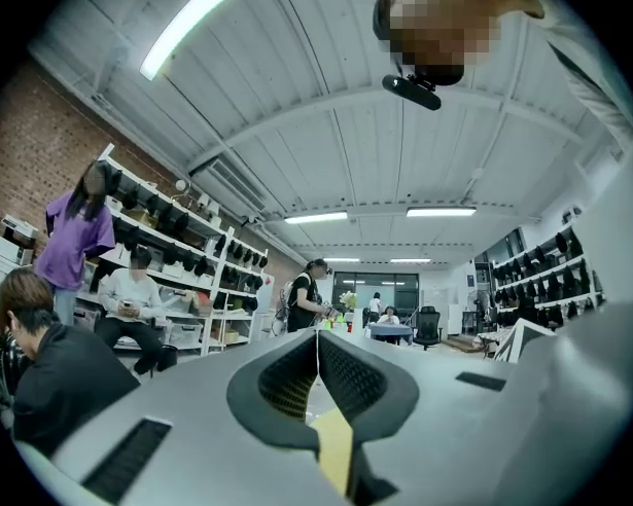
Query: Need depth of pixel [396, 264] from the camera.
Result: 535 centimetres.
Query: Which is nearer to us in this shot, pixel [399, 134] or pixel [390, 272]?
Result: Pixel [399, 134].
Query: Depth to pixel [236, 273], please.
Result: 243 centimetres.
